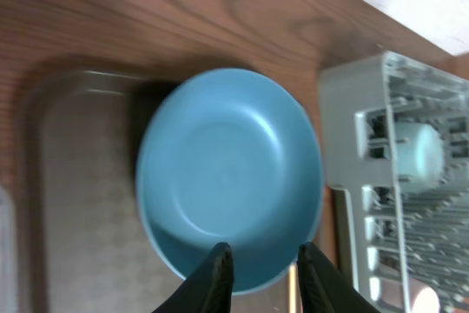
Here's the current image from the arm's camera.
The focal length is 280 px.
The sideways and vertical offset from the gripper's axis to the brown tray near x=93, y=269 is 13.3 centimeters left and 10.1 centimeters down.
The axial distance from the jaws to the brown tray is 8.4 centimeters.
